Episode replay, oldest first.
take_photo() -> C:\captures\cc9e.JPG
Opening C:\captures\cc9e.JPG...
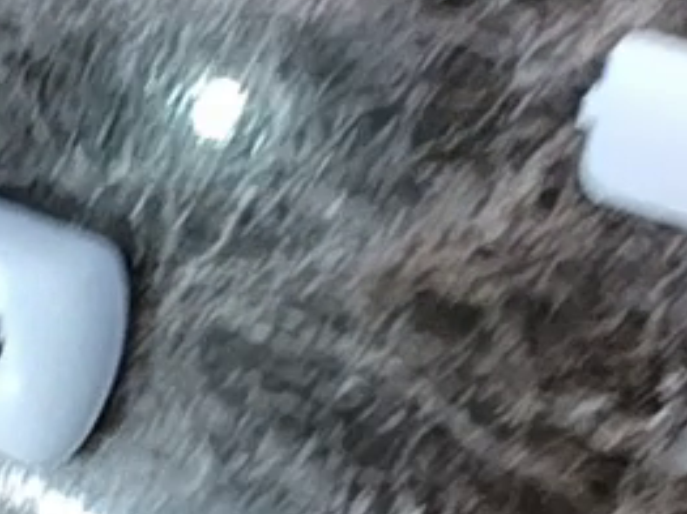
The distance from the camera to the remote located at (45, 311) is 6in.
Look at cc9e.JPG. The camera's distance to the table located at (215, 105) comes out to 6in.
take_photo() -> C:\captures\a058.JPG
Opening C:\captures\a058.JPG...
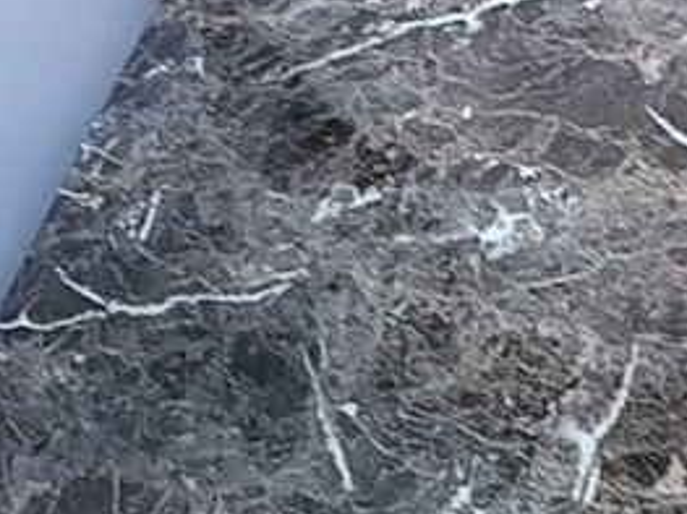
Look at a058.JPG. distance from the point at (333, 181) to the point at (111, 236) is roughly 7in
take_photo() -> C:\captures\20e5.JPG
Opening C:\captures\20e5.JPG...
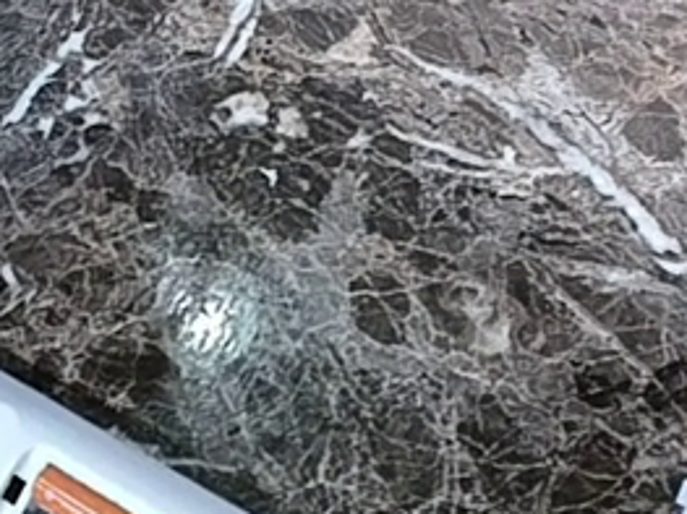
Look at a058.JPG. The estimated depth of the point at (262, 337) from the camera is 19in.
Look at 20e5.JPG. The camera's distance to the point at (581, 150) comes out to 9in.
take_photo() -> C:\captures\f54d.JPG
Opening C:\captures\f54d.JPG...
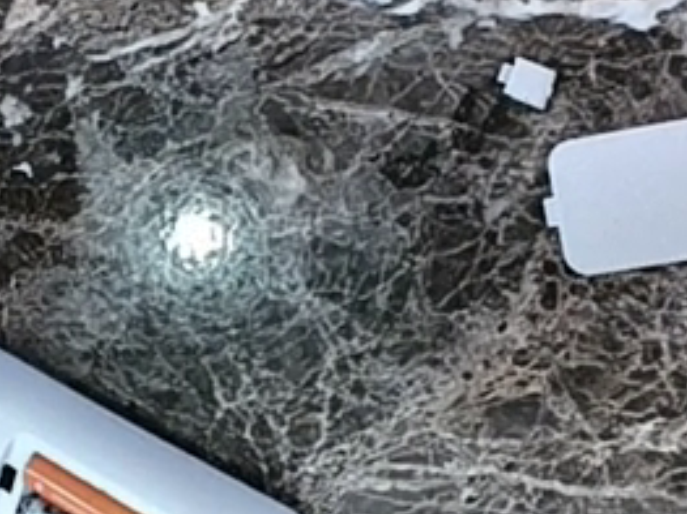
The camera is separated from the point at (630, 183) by 7in.
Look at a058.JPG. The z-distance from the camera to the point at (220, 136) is 23in.
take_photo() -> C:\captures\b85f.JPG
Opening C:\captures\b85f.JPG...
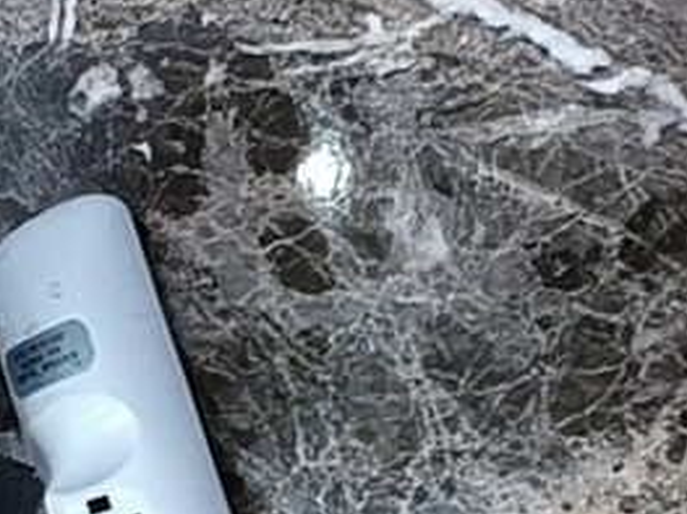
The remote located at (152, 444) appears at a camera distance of 7in.
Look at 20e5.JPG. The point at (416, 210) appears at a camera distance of 9in.
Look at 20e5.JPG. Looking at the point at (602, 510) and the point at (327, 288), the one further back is the point at (327, 288).
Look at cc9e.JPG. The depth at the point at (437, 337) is 6in.
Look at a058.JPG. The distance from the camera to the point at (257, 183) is 22in.
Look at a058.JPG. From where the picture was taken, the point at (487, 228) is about 17in away.
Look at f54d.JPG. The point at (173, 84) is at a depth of 8in.
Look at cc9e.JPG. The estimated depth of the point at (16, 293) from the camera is 6in.
